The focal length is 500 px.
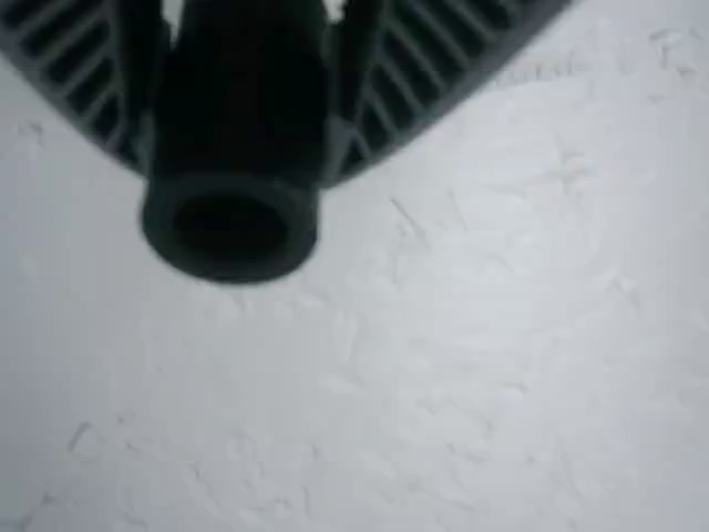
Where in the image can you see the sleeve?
(232, 216)

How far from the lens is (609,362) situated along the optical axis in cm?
20.6

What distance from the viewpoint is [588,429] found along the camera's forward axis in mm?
208

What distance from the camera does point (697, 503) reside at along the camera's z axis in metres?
0.20

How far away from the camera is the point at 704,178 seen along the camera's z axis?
19.7 centimetres

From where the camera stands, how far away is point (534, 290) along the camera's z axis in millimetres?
212

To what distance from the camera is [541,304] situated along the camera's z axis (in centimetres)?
21.2

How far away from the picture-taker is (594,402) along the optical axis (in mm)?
208

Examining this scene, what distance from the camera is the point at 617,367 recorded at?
20.6cm
